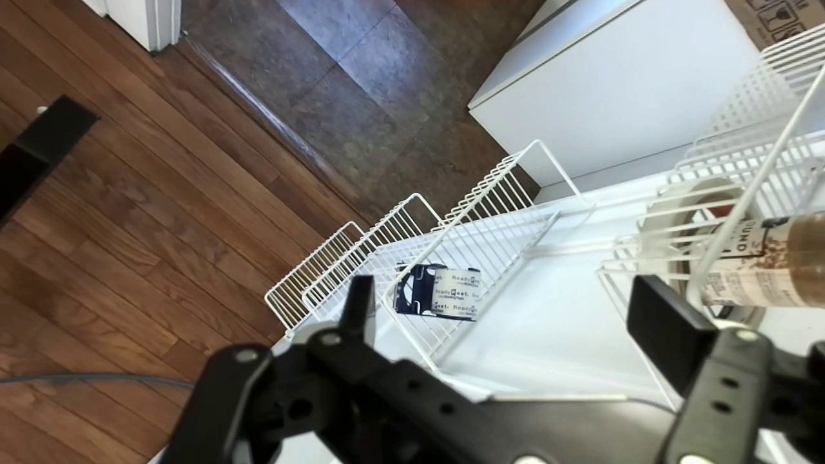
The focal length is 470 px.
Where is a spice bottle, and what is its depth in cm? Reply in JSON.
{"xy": [769, 266], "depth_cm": 21.0}
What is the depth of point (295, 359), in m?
0.115
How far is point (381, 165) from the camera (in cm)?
133.7
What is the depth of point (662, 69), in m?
1.011
